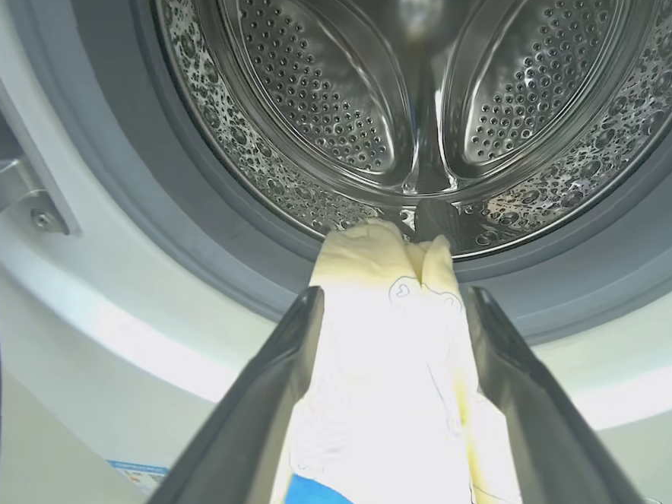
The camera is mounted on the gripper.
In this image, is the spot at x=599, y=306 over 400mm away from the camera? No
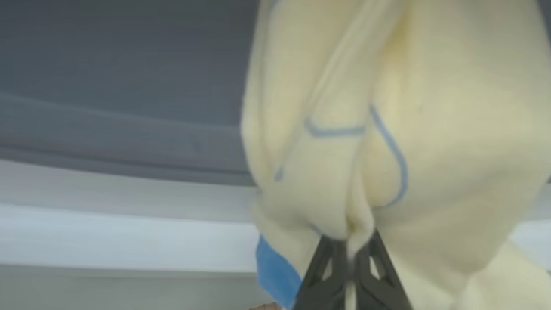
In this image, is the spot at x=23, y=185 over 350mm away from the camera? No
